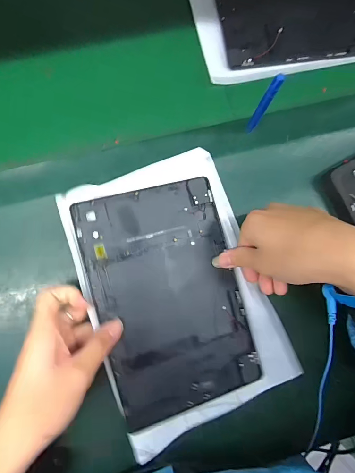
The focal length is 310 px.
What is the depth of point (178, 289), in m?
0.329
